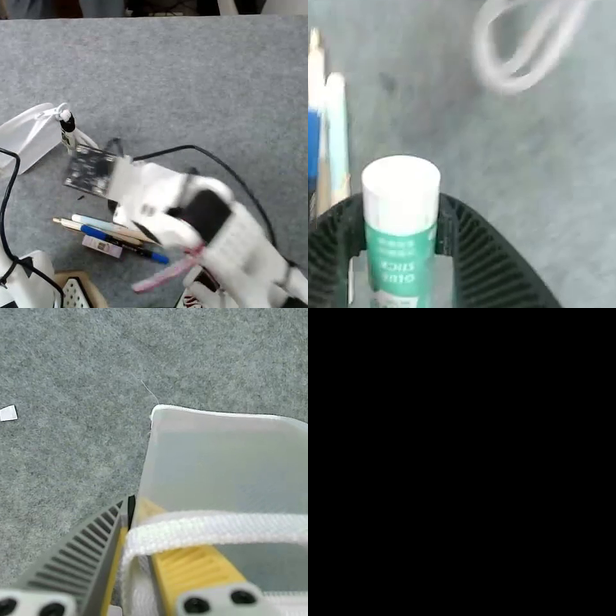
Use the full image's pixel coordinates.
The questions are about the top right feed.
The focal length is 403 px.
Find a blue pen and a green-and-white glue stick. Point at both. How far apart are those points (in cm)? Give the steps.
Blue pen: pixel (311, 153), depth ≈ 24.8 cm
Green-and-white glue stick: pixel (400, 256), depth ≈ 11.6 cm
Gap across the image ≈ 7.0 cm
Depth gap = 24.8 - 11.6 = 13.2 cm
Distance = sqrt(gap across the image^2 + depth gap^2) = sqrt(7.0^2 + 13.2^2) = 14.9 cm
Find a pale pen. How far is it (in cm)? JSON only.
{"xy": [335, 134], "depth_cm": 26.0}
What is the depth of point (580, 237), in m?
0.30
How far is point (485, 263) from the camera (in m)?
0.10
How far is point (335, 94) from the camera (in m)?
0.26
